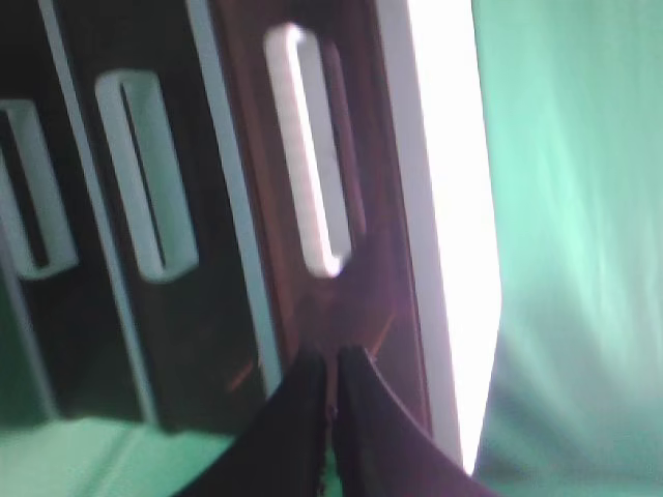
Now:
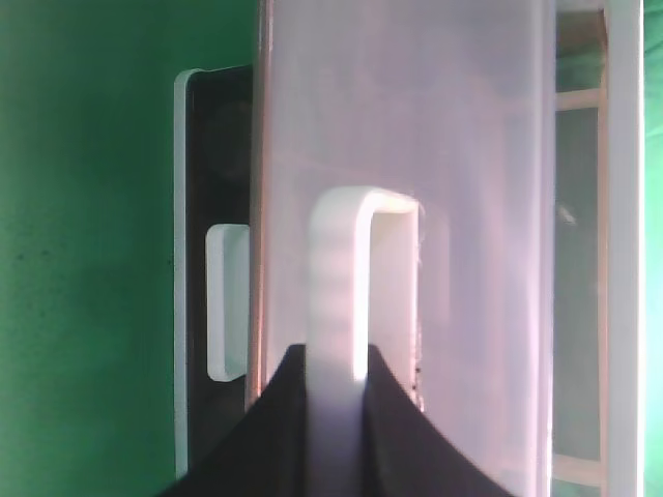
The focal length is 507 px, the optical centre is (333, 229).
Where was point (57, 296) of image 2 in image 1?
out of view
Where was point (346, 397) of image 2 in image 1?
moved
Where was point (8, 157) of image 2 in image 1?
out of view
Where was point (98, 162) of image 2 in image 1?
out of view
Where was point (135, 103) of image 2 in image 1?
out of view
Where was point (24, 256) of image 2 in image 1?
out of view
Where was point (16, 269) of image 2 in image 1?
out of view
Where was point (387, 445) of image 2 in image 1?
on the gripper
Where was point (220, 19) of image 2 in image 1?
out of view
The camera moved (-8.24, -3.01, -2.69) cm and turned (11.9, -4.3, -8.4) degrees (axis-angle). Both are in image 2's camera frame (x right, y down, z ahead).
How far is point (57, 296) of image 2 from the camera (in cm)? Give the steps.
Match in image 1: out of view, so can't triangulate
Depth by eye ≈ 30.1 cm
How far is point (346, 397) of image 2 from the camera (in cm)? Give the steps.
Match in image 1: it moved, so can't triangulate
Depth by eye ≈ 9.6 cm
